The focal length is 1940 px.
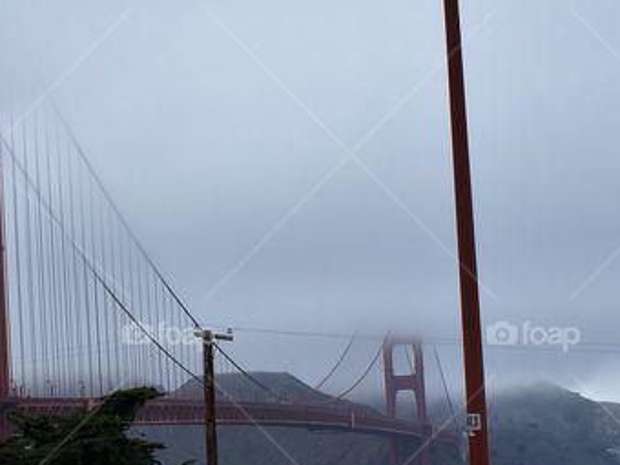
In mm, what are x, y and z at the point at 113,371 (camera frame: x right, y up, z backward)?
(-6152, -4359, -60632)

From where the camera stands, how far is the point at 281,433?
64472mm

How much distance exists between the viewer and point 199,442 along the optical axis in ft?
215

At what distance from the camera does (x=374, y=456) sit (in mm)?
74088

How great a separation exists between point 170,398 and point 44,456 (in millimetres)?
10071

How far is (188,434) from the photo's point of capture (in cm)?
6369

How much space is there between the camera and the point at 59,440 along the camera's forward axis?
4814cm

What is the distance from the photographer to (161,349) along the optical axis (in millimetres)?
63431

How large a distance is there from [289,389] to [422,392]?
16.2 m

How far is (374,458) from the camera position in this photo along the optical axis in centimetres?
7478

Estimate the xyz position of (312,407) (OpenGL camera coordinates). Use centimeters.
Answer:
(8, -527, -5842)

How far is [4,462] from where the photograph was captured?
4812cm

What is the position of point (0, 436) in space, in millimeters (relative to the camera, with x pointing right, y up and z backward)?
(-8290, -5491, -51524)

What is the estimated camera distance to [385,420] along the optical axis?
63.9 meters
